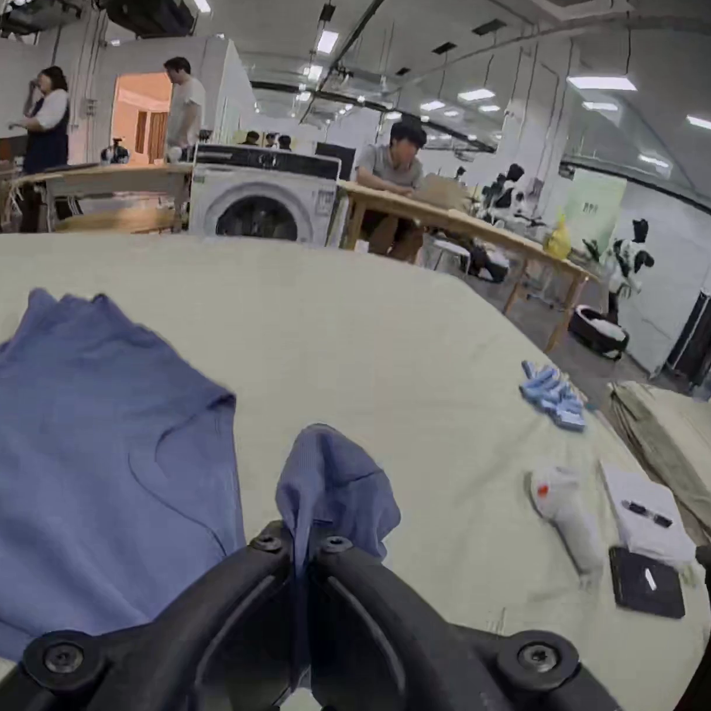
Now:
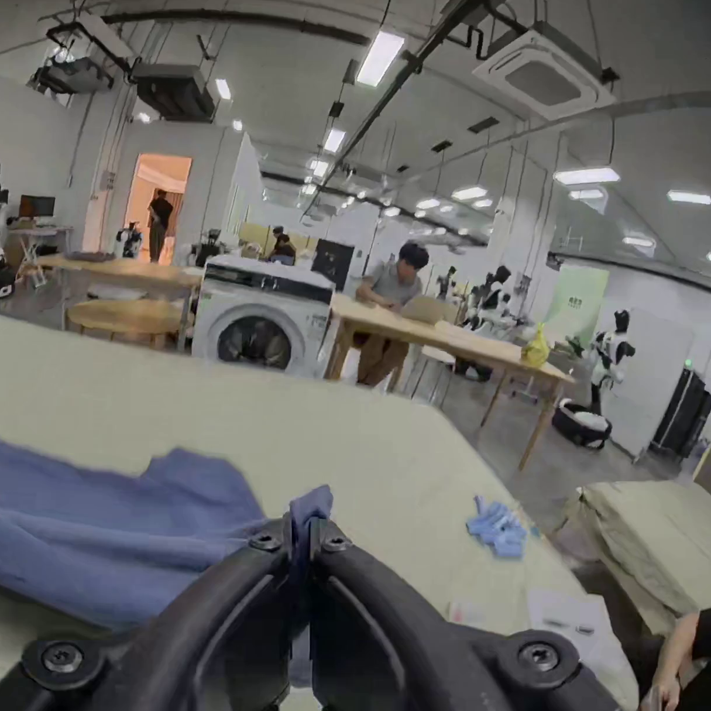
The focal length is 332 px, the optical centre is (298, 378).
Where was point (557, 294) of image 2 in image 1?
[572, 198]
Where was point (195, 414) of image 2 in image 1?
[189, 274]
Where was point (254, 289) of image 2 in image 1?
[251, 168]
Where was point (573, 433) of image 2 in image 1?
[590, 341]
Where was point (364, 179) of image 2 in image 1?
[362, 82]
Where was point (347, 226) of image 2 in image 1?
[347, 130]
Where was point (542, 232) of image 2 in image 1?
[554, 137]
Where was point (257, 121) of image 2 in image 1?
[241, 32]
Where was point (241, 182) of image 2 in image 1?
[229, 93]
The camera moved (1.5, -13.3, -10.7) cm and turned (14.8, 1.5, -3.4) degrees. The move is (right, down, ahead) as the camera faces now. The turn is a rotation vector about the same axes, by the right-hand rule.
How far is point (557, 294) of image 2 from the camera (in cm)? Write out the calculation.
Match in image 1: (572, 198)
Lens distortion: too large to triangulate
Depth by eye ≈ 400.9 cm
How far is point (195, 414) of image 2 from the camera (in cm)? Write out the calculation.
Match in image 1: (189, 274)
Lens distortion: too large to triangulate
Depth by eye ≈ 72.0 cm
